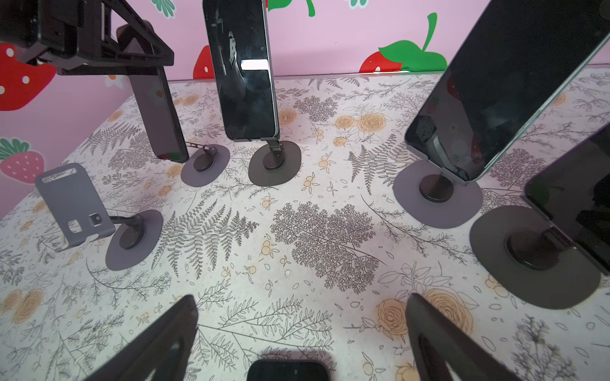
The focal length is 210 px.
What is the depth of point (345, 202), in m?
0.260
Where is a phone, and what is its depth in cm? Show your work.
Location: (530, 43)
Opposite edges: (467, 36), (545, 107)
Size in the image = sqrt((545 - 467)^2 + (107 - 36)^2) = 105 px
Physical size: about 7.3 cm
Depth = focal length * physical size / size in the image = 210 * 7.3 / 105 = 14.6 cm
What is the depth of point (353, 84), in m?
0.382
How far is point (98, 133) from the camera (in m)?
0.506
